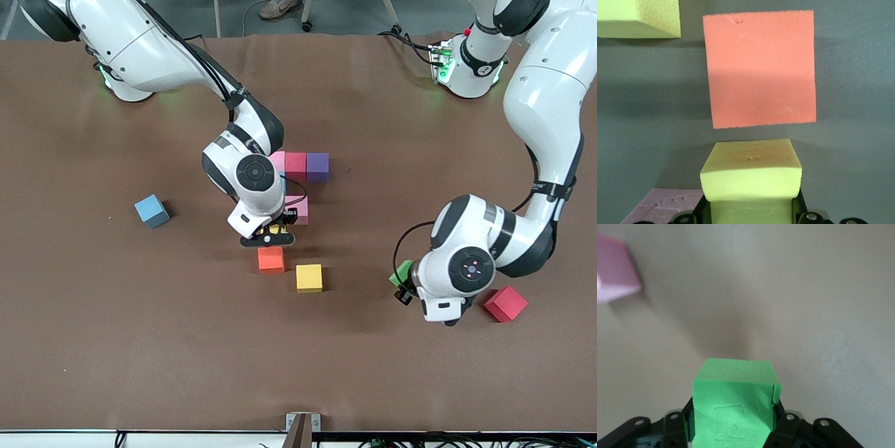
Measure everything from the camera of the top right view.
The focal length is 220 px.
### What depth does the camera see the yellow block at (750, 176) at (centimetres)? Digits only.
12.8

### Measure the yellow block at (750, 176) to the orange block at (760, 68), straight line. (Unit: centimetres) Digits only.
6.2

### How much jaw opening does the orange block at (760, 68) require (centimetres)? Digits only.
5.8

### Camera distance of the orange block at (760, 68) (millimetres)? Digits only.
118

